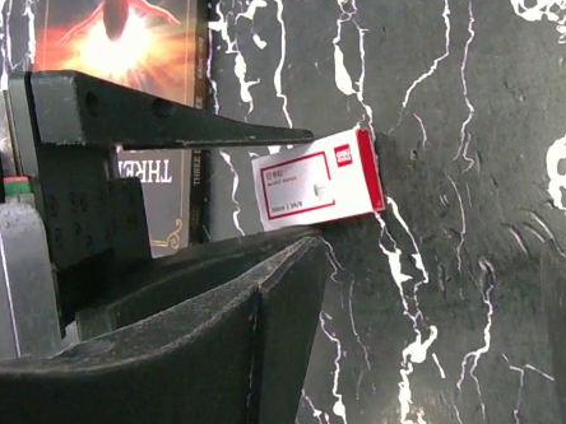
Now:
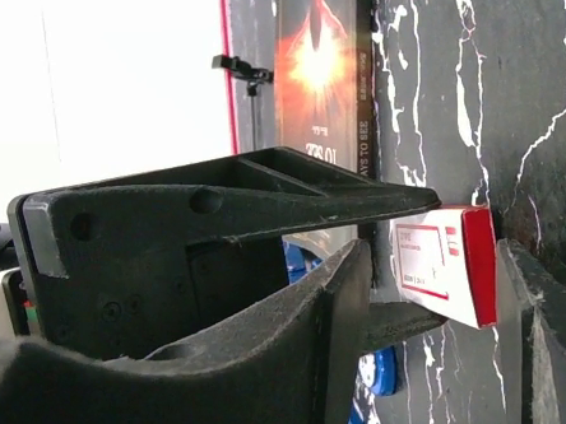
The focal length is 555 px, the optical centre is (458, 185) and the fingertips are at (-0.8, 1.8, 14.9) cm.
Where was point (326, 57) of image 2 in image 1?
[136, 44]
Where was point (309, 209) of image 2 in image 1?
[235, 129]
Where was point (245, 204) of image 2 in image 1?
[190, 116]
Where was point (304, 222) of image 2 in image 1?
[232, 138]
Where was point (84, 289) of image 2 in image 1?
[59, 171]
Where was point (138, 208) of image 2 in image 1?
[122, 100]
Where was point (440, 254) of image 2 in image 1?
[326, 172]
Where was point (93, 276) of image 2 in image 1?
[66, 161]
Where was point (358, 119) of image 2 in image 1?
[195, 94]
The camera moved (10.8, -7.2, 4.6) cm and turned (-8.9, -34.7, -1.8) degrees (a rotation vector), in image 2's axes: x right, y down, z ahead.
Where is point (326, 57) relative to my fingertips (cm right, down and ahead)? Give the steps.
In image 1: (136, 44)
Lens distortion: small
Corrected for the turn = (136, 44) rotated by (8.9, 34.7, 1.8) degrees = (503, -32)
Disparity in x = 503 - 326 = 177 px
Pixels from centre = 503 - 458 = 45 px
Depth = (focal length * move right - pixels from centre * move ahead) / disparity = (555 * 10.8 - 45 * 4.6) / 177 = (5994 - 207) / 177 = 5787 / 177 = 32.7 cm
Right of the camera = (x - centre x) * depth / focal length = (326 - 458) * 32.7 / 555 = -7.8 cm
Down from the camera = (y - centre y) * depth / focal length = (57 - 185) * 32.7 / 555 = -7.5 cm
Offset = (right, down, depth) - fingertips = (-7.8, -7.5, 32.7) - (-0.8, 1.8, 14.9) = (-7.0, -9.3, 17.8) cm
Between the fingers? no
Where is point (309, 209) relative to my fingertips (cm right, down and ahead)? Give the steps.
In image 1: (235, 129)
Lens distortion: small
Corrected for the turn = (235, 129) rotated by (8.9, 34.7, 1.8) degrees = (587, 41)
Disparity in x = 587 - 309 = 278 px
Pixels from centre = 587 - 458 = 129 px
Depth = (focal length * move right - pixels from centre * move ahead) / disparity = (555 * 10.8 - 129 * 4.6) / 278 = (5994 - 593.4) / 278 = 5400.6 / 278 = 19.4 cm
Right of the camera = (x - centre x) * depth / focal length = (309 - 458) * 19.4 / 555 = -5.2 cm
Down from the camera = (y - centre y) * depth / focal length = (209 - 185) * 19.4 / 555 = 0.8 cm
Offset = (right, down, depth) - fingertips = (-5.2, 0.8, 19.4) - (-0.8, 1.8, 14.9) = (-4.4, -1.0, 4.5) cm
Between the fingers? no
